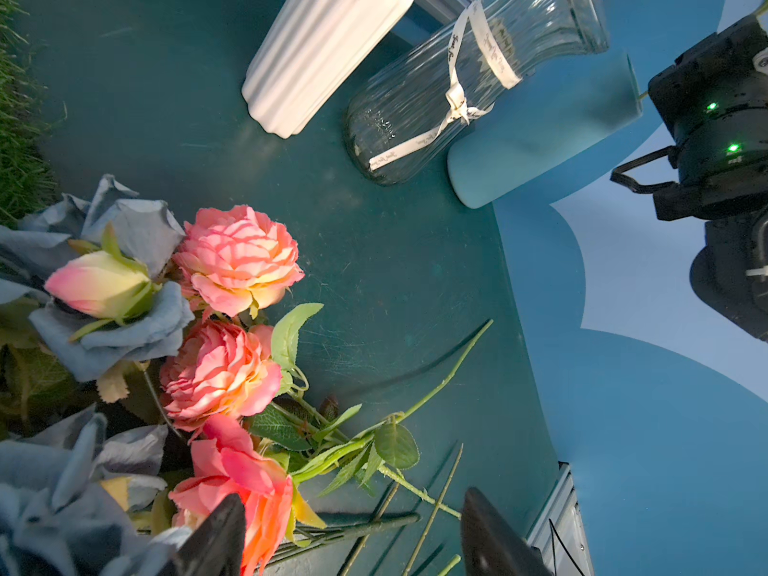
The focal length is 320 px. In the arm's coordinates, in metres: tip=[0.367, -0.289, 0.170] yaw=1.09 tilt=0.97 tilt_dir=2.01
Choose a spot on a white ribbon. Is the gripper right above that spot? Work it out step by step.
White ribbon: pixel (456, 97)
Spot straight below the gripper: (242, 461)
Offset right in the picture ≈ 0.135 m
Offset up in the picture ≈ 0.247 m
Picture right, in the arm's axes = (cos(yaw), sin(yaw)) = (cos(1.09), sin(1.09)) = (0.462, 0.887)
Picture up, in the arm's axes = (-sin(yaw), cos(yaw)) = (-0.887, 0.462)
Move = offset right · picture right + offset up · picture up = 0.135 · (0.462, 0.887) + 0.247 · (-0.887, 0.462) = (-0.157, 0.234) m
Goal = tip + move = (0.367, -0.289) + (-0.157, 0.234) = (0.210, -0.055) m
Length of the move = √((-0.157)² + 0.234²) = 0.282 m
Lined up (within 0.02 m)? 0.282 ≥ 0.02, so no
